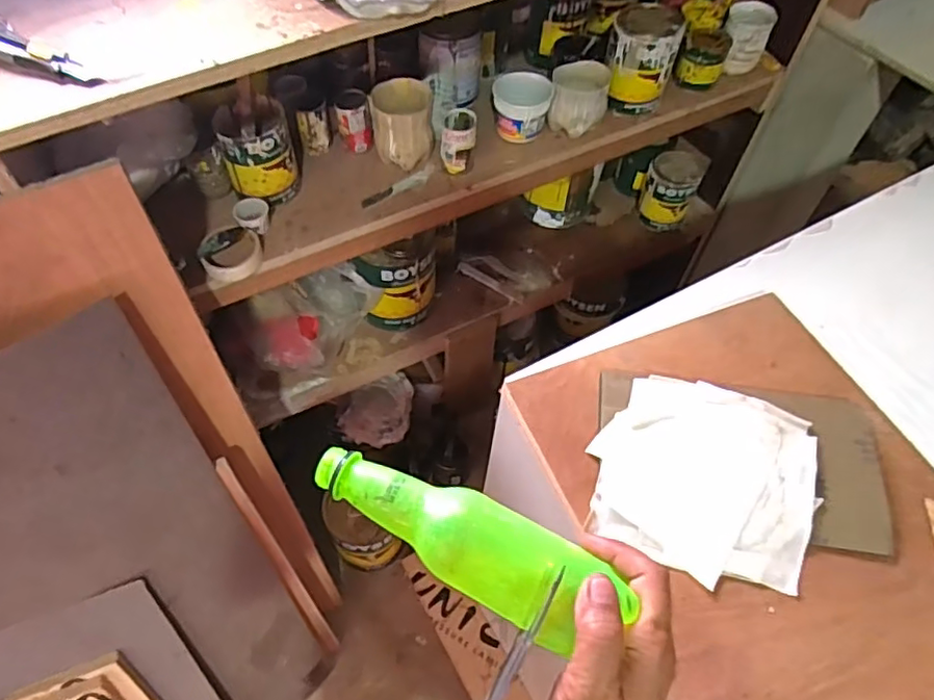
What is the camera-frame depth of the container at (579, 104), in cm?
98.9
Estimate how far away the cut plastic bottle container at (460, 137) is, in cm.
96.2
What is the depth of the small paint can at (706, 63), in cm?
105.4
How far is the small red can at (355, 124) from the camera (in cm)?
99.5
